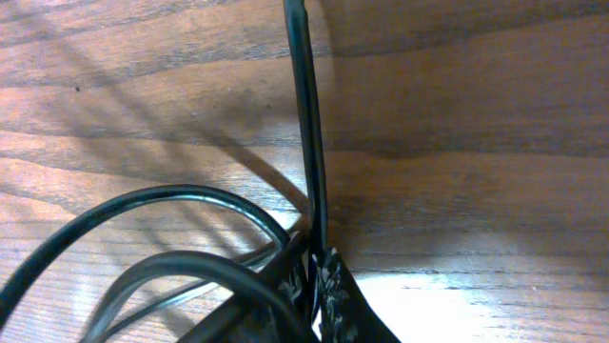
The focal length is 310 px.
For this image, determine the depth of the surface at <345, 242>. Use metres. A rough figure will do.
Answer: Around 0.09 m.
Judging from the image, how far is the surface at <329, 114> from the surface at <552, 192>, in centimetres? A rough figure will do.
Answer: They're about 6 cm apart.
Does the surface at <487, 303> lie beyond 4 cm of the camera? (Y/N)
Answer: Y
